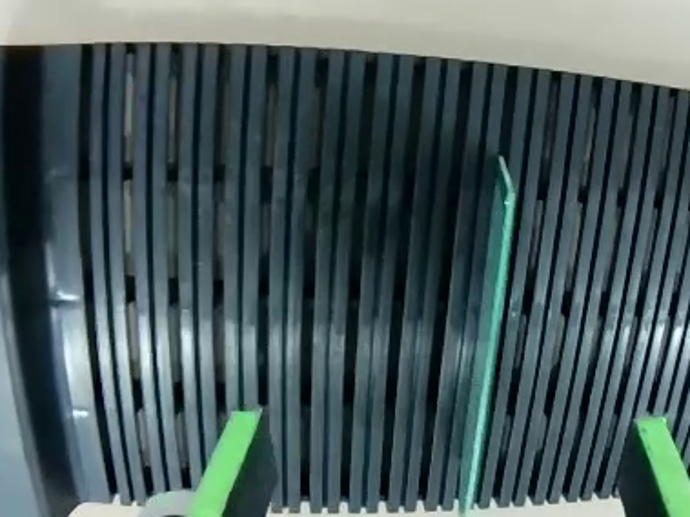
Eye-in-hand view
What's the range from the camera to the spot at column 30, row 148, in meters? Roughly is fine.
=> 0.20 meters.
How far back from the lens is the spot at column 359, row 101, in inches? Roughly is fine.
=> About 8 inches from the camera.
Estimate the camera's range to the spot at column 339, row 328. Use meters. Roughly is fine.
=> The depth is 0.23 meters.
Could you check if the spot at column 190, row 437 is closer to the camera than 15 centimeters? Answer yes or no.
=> No
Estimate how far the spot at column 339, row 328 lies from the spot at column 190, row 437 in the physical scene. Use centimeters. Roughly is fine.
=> It comes to 7 centimeters.
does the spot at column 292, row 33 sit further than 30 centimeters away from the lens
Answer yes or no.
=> No
